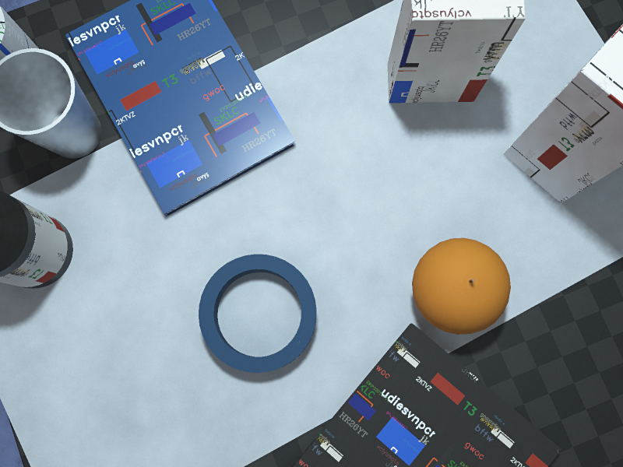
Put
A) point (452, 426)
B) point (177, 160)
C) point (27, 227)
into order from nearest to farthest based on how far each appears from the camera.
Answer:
point (27, 227) < point (452, 426) < point (177, 160)

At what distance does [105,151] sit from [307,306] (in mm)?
242

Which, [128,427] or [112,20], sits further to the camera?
[112,20]

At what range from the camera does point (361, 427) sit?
59.4 centimetres

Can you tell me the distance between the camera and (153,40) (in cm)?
65.8

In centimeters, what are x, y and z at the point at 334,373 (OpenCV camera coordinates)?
(2.0, 12.5, 61.6)

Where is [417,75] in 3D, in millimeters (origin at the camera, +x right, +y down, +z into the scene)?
(91, -135, 594)

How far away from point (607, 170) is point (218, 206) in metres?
0.333

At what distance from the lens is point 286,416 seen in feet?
2.001

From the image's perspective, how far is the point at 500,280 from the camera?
56.0 cm

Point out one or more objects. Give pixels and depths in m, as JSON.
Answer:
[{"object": "box", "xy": [449, 47], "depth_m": 0.540}]

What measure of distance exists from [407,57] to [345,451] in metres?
0.332

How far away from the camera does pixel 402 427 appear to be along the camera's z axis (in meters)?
0.594

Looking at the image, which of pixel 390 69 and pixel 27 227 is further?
pixel 390 69

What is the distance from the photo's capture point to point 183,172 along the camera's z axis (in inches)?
25.03

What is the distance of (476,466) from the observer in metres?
0.588

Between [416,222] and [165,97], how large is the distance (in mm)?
261

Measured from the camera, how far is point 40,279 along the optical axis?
0.602 metres
